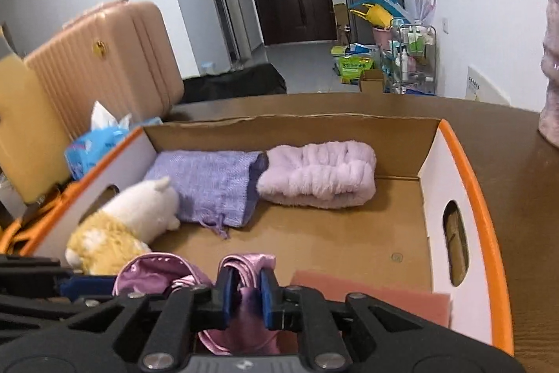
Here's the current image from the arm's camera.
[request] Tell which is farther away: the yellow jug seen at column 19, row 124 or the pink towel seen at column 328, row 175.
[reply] the yellow jug
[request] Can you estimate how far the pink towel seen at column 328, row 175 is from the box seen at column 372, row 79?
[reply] 189.2 centimeters
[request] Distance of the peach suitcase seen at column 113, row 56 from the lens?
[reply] 37.1 centimeters
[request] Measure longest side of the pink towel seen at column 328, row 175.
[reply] 10.0 centimeters
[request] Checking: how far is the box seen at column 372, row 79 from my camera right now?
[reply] 173.2 centimeters
